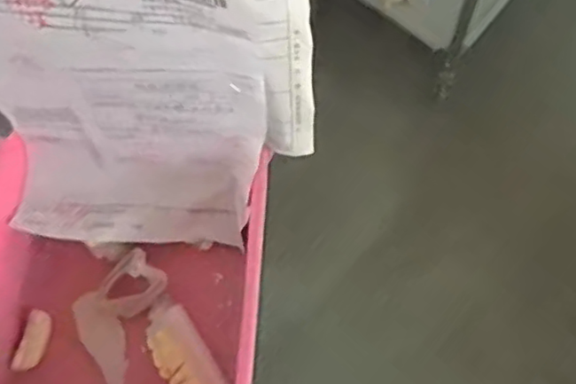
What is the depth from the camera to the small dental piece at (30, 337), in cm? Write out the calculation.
Edge pixels: (42, 310), (19, 372)
Physical size parallel to the image plane: about 3.9 cm
Size in pixels = sqrt((42 - 19)^2 + (372 - 310)^2) = 66 px
Focal length: about 610 px
Distance = focal length * physical size / size in pixels = 610 * 3.9 / 66 = 36.0 cm
